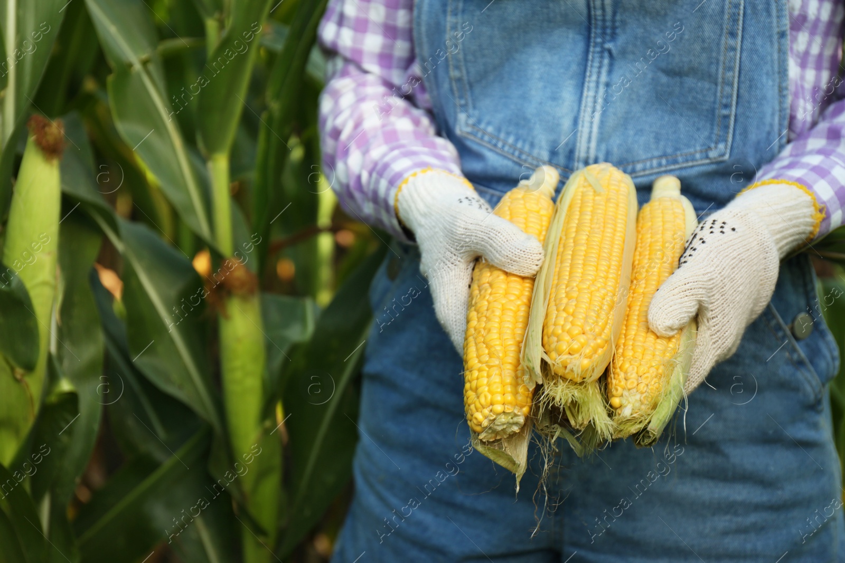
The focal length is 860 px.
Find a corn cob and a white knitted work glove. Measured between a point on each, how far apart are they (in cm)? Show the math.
Corn cob: pixel (581, 299), depth: about 57.6 cm
White knitted work glove: pixel (733, 271), depth: about 58.8 cm
Gap across the image: about 10.9 cm
Depth gap = 58.8 - 57.6 = 1.2 cm
Straight-line distance = sqrt(gap across the image^2 + depth gap^2) = sqrt(10.9^2 + 1.2^2) = 11.0 cm
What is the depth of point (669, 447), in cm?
64.3
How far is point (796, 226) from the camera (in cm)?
61.8
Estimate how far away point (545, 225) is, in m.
0.635
